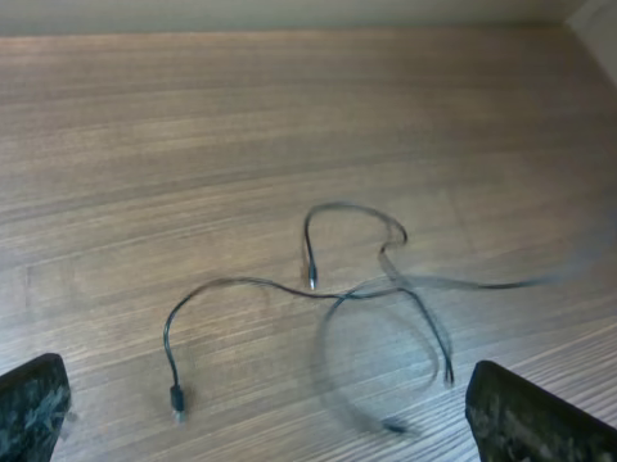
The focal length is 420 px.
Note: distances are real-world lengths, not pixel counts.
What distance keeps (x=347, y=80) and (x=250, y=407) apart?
17.40 inches

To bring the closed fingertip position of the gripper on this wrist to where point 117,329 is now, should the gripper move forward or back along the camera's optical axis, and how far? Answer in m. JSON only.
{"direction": "forward", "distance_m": 0.259}

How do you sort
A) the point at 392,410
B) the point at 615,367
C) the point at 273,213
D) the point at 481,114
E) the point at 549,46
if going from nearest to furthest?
the point at 392,410 → the point at 273,213 → the point at 615,367 → the point at 481,114 → the point at 549,46

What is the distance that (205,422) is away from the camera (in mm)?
347

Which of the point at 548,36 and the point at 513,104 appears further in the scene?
the point at 548,36

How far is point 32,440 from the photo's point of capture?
78 mm

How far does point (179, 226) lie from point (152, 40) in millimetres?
262

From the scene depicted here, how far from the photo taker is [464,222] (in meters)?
0.541

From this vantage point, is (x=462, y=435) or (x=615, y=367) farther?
(x=615, y=367)

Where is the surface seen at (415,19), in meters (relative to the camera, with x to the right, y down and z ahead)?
(0.172, -0.342, 0.687)

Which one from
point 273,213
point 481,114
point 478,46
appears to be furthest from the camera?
point 478,46

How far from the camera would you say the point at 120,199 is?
15.97 inches

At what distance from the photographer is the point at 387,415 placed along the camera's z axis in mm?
403

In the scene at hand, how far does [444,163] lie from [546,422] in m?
0.536

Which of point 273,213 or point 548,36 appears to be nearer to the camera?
point 273,213

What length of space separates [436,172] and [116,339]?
17.02 inches

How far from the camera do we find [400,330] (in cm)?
44.6

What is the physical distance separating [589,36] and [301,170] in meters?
0.708

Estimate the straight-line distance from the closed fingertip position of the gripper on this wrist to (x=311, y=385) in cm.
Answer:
31.6

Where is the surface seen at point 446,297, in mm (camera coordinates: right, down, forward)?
(154, 75, 483)

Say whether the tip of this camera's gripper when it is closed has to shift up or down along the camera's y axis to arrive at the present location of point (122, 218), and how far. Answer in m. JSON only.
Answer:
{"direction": "up", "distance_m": 0.046}

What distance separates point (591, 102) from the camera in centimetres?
75.6

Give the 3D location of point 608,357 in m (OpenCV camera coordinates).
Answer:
(0.355, 0.151, 0.521)

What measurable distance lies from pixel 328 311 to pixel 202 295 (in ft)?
0.420

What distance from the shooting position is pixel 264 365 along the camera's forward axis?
38.4 centimetres

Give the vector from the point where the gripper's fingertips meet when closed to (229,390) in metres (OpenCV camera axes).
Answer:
(-0.061, 0.108, 0.269)

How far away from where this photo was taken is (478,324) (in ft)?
1.579
